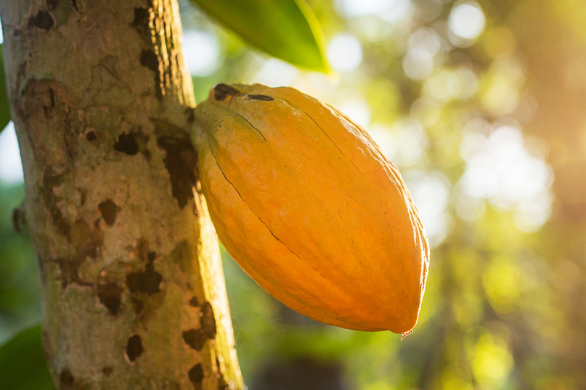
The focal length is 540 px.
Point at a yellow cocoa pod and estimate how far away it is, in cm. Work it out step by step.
Location: (311, 206)
Endpoints: (210, 93), (413, 325)
Size in pixels = sqrt((413 - 210)^2 + (325 - 93)^2) = 308 px
True size ≈ 17.5 cm
Depth = focal length * true size / size in pixels = 540 * 17.5 / 308 = 30.7 cm
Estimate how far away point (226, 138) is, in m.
0.317
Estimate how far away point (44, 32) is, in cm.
32.9
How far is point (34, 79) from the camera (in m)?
0.324
